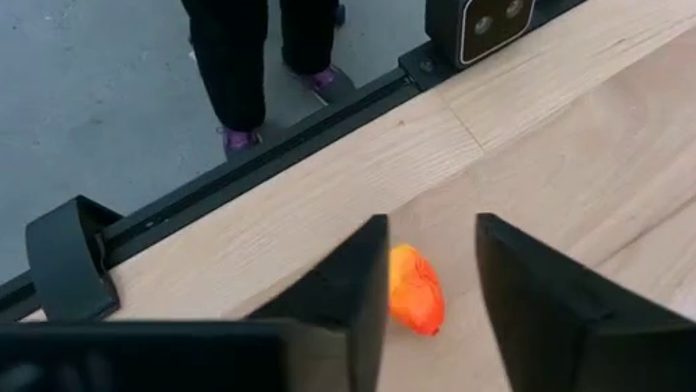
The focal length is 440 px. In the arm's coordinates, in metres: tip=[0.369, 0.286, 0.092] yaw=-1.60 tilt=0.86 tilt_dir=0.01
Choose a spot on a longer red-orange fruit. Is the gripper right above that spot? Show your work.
Longer red-orange fruit: at (418, 308)
Where the gripper would land: (423, 283)
Gap right in the picture: about -0.003 m
Gap up in the picture: about -0.009 m
Picture right, in the arm's axes = (cos(yaw), sin(yaw)) = (cos(-1.60), sin(-1.60)) = (-0.029, -1.000)
Picture up, in the arm's axes = (-sin(yaw), cos(yaw)) = (1.000, -0.029)
Move = gap right * picture right + gap up * picture up = -0.003 * (-0.029, -1.000) + (-0.009) * (1.000, -0.029) = (-0.009, 0.003) m
Goal = tip + move = (0.369, 0.286) + (-0.009, 0.003) = (0.360, 0.289) m
Distance to move = sqrt((-0.009)^2 + 0.003^2) = 0.009 m
Lined up (within 0.02 m)? 0.009 < 0.02, so yes
